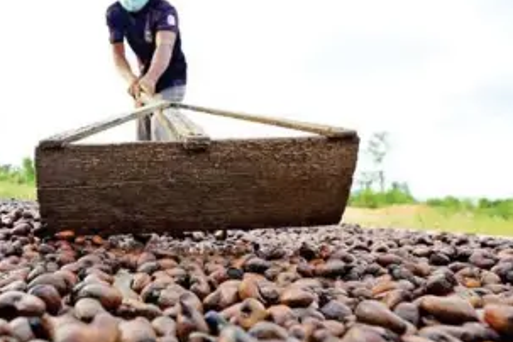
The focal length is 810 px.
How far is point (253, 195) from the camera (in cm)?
291.7
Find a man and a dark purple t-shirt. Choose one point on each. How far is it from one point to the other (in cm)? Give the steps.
Man: at (146, 38), depth: about 408.8 cm
Dark purple t-shirt: at (146, 36), depth: about 408.2 cm
Offset across the image: about 0.7 cm
Depth offset = 408.8 - 408.2 = 0.6 cm
Total distance = sqrt(offset across the image^2 + depth offset^2) = sqrt(0.7^2 + 0.6^2) = 0.9 cm
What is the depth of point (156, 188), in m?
2.869
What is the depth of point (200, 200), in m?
2.899
